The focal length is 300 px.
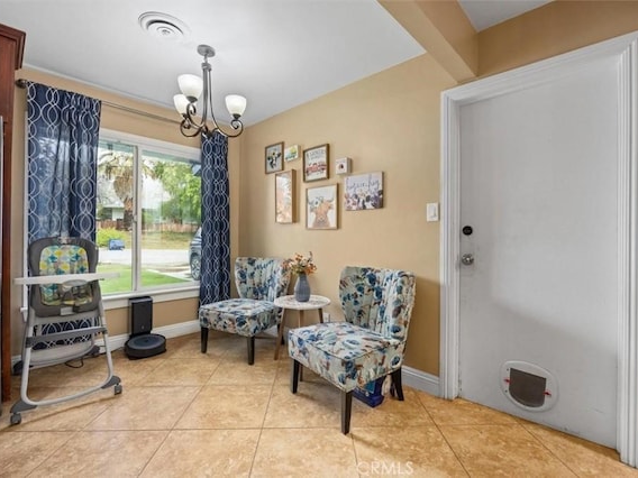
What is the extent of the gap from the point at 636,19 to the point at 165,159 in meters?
3.76

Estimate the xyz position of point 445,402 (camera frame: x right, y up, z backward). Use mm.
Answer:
(849, -1095, -1984)

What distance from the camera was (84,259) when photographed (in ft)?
7.18

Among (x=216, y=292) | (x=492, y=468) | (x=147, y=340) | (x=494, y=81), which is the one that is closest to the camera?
(x=492, y=468)

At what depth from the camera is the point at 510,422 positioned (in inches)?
69.3

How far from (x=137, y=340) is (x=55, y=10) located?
8.36 feet

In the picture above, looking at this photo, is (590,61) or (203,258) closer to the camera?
(590,61)

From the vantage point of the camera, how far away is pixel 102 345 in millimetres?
2807

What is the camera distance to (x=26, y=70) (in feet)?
8.02

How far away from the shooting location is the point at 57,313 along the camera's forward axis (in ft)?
6.63

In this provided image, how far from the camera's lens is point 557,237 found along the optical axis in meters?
1.68

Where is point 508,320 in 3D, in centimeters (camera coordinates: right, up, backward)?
(120, -52, -186)

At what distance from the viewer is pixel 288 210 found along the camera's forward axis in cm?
311

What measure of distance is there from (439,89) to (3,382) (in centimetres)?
352

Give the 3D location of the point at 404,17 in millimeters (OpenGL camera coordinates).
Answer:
(398, 1025, -1370)

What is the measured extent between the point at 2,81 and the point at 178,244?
187 centimetres

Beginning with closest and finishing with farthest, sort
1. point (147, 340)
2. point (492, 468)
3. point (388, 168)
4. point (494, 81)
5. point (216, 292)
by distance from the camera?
point (492, 468)
point (494, 81)
point (388, 168)
point (147, 340)
point (216, 292)

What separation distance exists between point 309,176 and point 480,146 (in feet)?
4.86

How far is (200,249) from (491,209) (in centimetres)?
295

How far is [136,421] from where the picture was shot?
1.80 metres

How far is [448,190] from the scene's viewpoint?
1.99 meters

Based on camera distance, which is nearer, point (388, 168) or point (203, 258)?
point (388, 168)

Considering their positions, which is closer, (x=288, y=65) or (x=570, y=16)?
(x=570, y=16)
